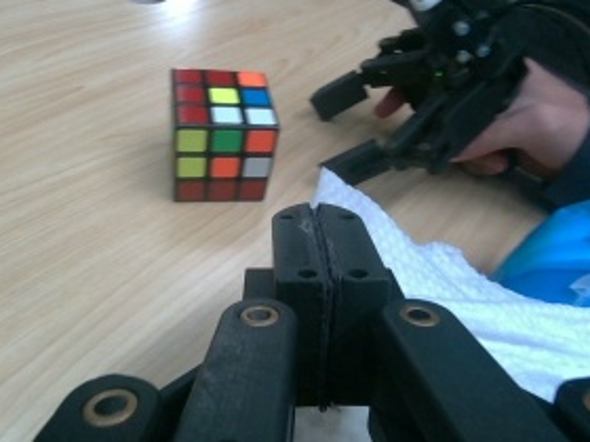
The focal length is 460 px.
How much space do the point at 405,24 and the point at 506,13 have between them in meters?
0.29

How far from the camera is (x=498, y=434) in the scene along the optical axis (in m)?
0.05

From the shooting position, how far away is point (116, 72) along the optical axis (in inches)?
13.69

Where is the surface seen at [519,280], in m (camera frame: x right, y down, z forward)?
(0.097, 0.026, 0.204)

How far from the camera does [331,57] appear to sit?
1.414 ft

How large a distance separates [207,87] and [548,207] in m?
0.26

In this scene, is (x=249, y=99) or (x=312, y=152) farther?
(x=312, y=152)

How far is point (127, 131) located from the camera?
305 millimetres

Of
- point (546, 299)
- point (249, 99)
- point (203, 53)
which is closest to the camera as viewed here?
point (546, 299)

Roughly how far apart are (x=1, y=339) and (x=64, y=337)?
26mm

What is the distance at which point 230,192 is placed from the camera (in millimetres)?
273

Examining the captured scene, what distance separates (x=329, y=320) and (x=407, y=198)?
0.25 metres

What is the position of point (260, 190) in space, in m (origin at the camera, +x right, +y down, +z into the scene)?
(-0.021, -0.018, 0.277)

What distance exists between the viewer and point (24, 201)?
0.812 ft

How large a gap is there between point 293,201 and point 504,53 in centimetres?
14.5

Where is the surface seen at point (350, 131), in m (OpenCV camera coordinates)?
(0.042, -0.069, 0.357)

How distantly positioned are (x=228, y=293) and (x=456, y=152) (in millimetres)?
154

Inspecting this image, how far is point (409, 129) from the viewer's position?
271 mm

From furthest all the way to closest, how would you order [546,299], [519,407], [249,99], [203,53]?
[203,53], [249,99], [546,299], [519,407]

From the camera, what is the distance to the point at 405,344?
0.07 meters

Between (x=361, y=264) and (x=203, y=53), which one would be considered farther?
(x=203, y=53)

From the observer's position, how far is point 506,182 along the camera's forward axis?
0.35 meters

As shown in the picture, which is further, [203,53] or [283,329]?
[203,53]
